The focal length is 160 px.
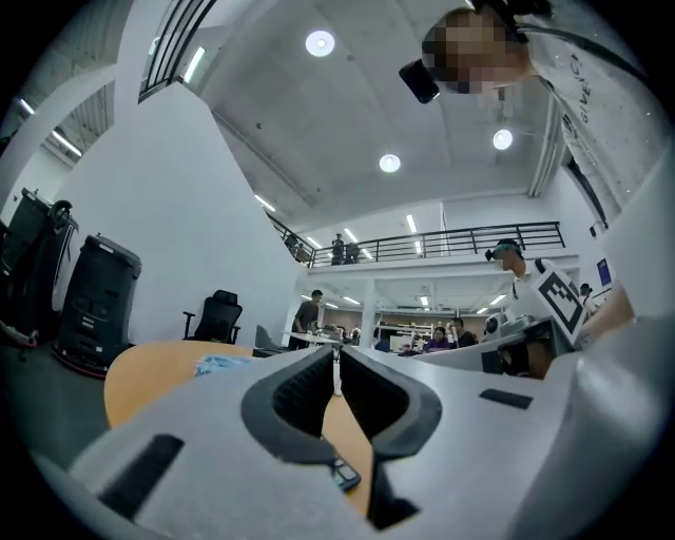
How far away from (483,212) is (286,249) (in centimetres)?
538.8

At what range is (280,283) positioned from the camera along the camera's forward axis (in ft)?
9.61

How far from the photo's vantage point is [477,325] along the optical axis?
13.967 feet

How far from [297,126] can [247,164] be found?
2.27 meters

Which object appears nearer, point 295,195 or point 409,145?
point 409,145

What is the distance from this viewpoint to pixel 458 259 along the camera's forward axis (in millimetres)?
3099

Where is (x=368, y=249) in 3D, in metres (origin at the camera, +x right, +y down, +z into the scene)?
(0.937, -0.618, 5.015)

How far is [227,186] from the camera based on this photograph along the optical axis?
1.95 meters

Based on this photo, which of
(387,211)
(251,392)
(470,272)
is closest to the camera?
(251,392)

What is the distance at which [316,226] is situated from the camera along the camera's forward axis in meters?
6.07

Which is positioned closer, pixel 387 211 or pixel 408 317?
pixel 408 317

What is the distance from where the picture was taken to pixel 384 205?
499.4cm

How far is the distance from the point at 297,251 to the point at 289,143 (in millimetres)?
3368

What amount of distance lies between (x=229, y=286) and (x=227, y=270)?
0.23 meters

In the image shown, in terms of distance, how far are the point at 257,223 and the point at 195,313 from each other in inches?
66.50

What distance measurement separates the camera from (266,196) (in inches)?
220.89

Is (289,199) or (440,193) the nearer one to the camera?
(440,193)

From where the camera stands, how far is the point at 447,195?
3.90 metres

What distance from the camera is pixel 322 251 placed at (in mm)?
5835

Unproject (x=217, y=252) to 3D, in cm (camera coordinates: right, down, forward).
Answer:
(-167.5, -22.3, 188.1)

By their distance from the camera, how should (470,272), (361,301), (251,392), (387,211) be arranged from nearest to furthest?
1. (251,392)
2. (470,272)
3. (387,211)
4. (361,301)

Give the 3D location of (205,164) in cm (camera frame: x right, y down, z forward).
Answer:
(-188.2, -147.3, 159.2)

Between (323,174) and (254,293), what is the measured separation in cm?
414.3
